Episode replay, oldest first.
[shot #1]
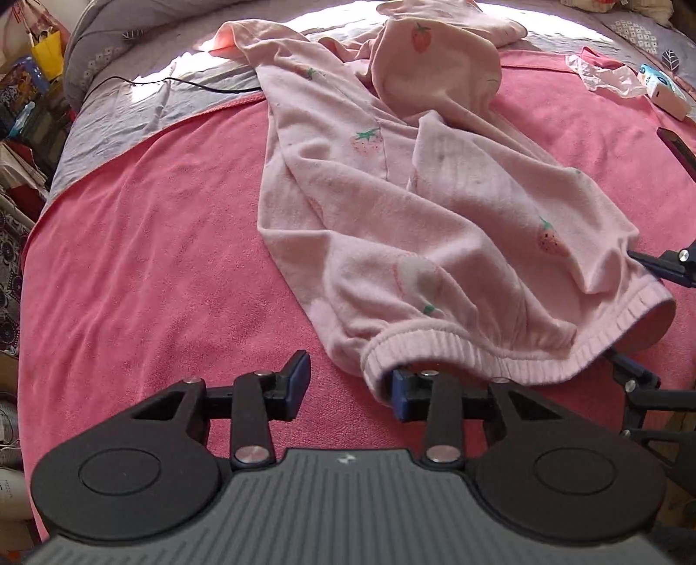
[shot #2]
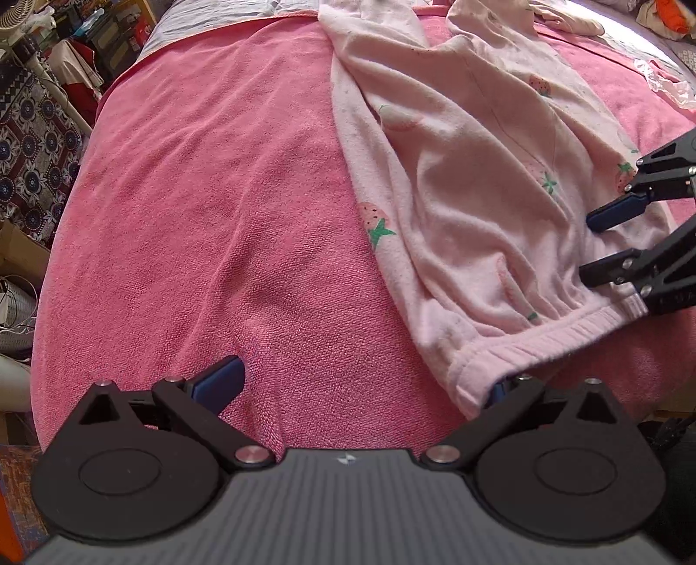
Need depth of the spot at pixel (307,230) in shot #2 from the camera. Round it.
0.18 m
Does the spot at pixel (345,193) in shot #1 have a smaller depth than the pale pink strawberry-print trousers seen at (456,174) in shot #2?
nope
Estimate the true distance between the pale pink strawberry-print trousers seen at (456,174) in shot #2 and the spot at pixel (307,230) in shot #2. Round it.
0.09 m
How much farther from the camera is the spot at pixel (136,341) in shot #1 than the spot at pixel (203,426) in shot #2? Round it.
0.13 m
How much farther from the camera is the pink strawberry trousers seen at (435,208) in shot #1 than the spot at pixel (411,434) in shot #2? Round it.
0.04 m
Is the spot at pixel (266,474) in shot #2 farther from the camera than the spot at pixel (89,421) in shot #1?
nope
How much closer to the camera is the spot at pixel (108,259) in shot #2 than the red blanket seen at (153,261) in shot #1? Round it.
0.05 m
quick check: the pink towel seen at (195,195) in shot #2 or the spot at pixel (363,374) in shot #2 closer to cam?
the spot at pixel (363,374) in shot #2
